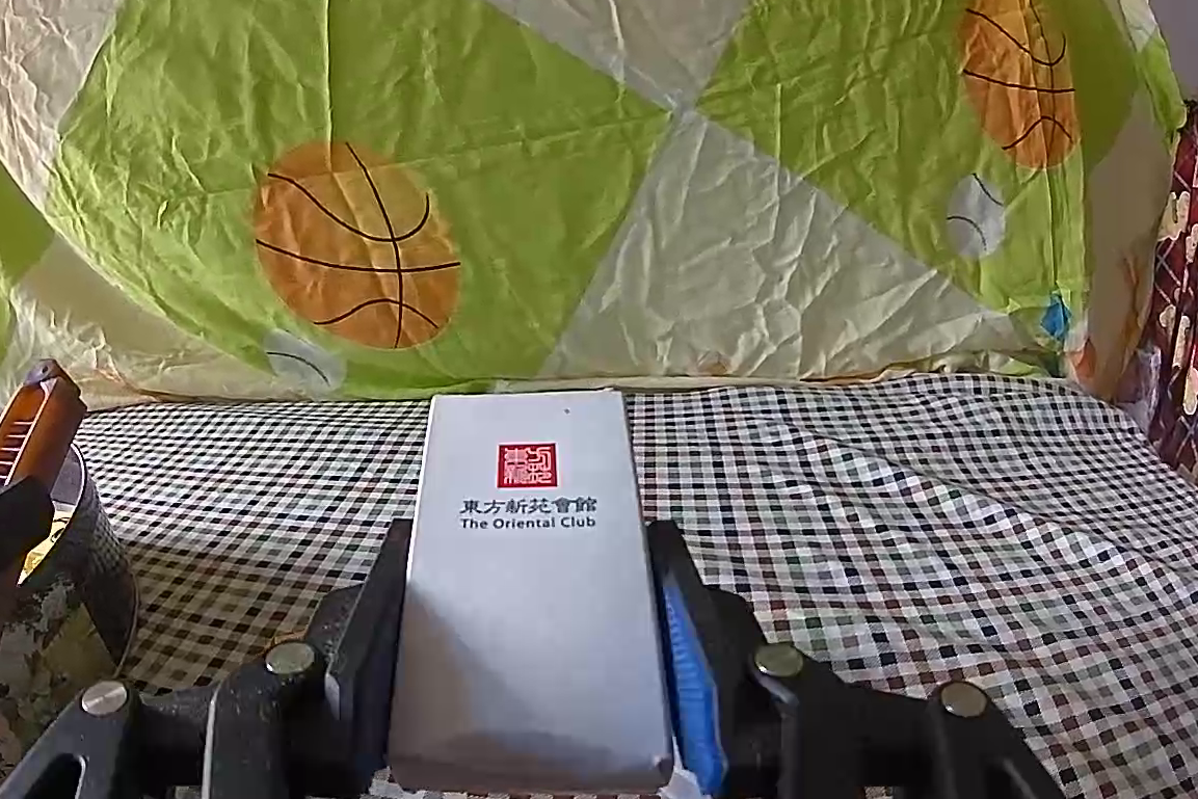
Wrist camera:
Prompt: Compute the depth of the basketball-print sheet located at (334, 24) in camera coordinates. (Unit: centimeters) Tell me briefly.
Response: Along the camera's viewing axis, the basketball-print sheet located at (334, 24) is 39.1 cm out.

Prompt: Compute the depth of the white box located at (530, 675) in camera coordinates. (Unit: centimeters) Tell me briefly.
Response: Along the camera's viewing axis, the white box located at (530, 675) is 8.8 cm out.

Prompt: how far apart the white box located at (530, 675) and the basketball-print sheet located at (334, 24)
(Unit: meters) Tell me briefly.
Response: The white box located at (530, 675) and the basketball-print sheet located at (334, 24) are 0.443 m apart.

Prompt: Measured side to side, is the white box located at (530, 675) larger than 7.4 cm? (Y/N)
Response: N

